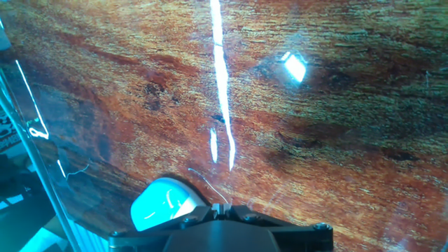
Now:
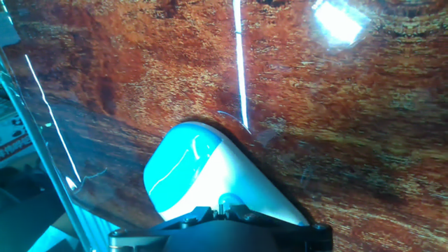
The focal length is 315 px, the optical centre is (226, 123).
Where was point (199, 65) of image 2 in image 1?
[174, 142]
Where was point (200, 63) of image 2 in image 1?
[175, 141]
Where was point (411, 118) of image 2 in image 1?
[304, 200]
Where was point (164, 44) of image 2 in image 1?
[149, 124]
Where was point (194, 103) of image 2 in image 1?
[170, 164]
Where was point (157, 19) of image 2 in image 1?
[145, 109]
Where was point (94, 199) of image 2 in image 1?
[87, 217]
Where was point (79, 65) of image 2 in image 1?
[82, 122]
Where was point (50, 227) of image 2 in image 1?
[42, 228]
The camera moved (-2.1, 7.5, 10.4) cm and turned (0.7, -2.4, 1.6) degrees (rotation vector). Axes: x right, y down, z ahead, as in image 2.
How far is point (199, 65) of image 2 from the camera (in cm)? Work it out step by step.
Match in image 1: (174, 142)
Lens distortion: small
Without the rotation = (174, 142) rotated by (-0.7, 2.4, -1.6) degrees = (188, 147)
Shift in y = 147 - 65 = 82 px
Pixels from centre = 147 - 123 = 24 px
Depth = (focal length · move down - pixels from centre · move ahead) / shift = (315 · 7.5 - 24 · 10.4) / 82 = (2362.5 - 249.6) / 82 = 2112.9 / 82 = 25.8 cm
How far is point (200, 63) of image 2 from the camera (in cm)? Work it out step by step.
Match in image 1: (175, 141)
Lens distortion: small
Without the rotation = (175, 141) rotated by (-0.7, 2.4, -1.6) degrees = (189, 146)
Shift in y = 146 - 63 = 83 px
Pixels from centre = 146 - 123 = 23 px
Depth = (focal length · move down - pixels from centre · move ahead) / shift = (315 · 7.5 - 23 · 10.4) / 83 = (2362.5 - 239.2) / 83 = 2123.3 / 83 = 25.6 cm
